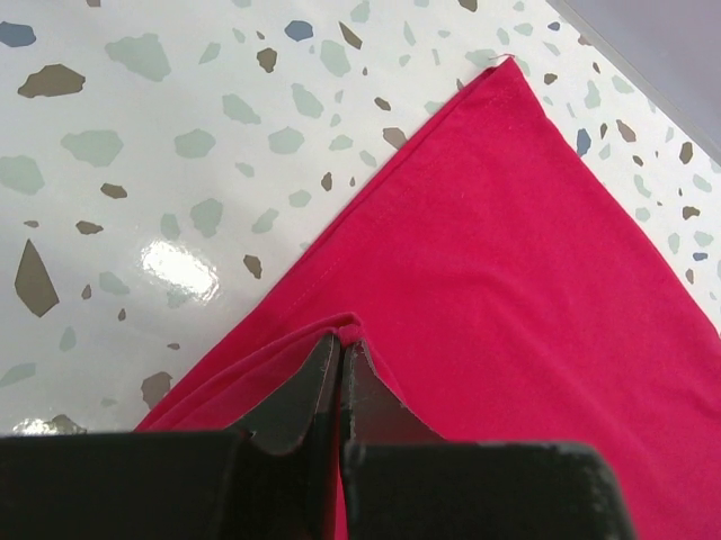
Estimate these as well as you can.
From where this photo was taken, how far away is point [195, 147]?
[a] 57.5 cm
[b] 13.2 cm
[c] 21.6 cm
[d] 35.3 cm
c

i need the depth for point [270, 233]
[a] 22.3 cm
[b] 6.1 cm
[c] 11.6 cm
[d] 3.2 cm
a

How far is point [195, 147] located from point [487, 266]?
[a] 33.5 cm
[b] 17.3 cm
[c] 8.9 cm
b

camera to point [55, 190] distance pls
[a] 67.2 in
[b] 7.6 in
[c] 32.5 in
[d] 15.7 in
b

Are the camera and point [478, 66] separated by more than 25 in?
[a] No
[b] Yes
a

